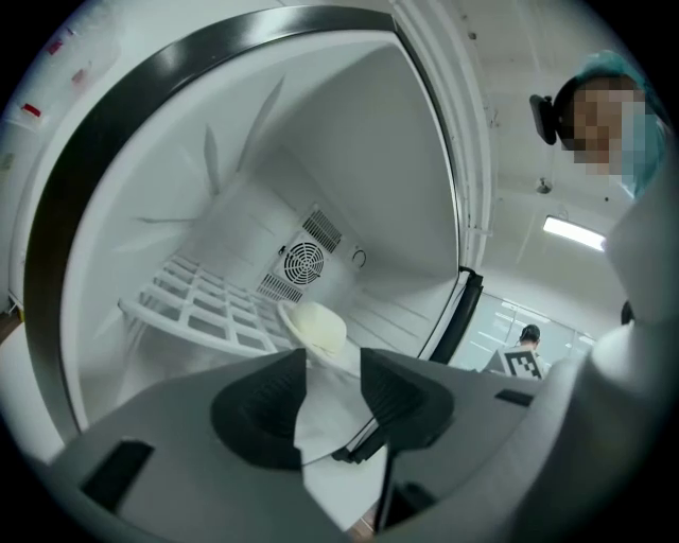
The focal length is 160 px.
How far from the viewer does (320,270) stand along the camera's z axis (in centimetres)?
32.1

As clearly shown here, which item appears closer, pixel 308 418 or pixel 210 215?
pixel 210 215

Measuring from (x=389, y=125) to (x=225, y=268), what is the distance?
27.3cm

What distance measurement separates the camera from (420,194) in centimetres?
17.6

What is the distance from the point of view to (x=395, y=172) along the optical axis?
16.7 cm

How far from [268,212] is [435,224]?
0.247m

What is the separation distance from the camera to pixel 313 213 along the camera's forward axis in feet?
0.905

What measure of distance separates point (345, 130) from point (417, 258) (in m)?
0.256

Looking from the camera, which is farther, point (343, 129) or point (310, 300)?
point (310, 300)

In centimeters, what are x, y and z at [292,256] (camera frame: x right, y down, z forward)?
(-8.1, -2.5, 27.0)

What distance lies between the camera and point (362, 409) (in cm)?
25.0

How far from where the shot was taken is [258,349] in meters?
0.101

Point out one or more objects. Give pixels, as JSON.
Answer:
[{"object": "wire rack", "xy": [203, 308]}]

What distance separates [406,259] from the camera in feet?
1.087

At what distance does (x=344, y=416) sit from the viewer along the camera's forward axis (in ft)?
0.840

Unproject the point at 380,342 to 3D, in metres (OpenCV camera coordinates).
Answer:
(0.084, 0.147, 0.307)

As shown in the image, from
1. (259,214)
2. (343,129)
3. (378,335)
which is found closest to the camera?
(343,129)

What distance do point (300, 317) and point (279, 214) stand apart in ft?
0.539
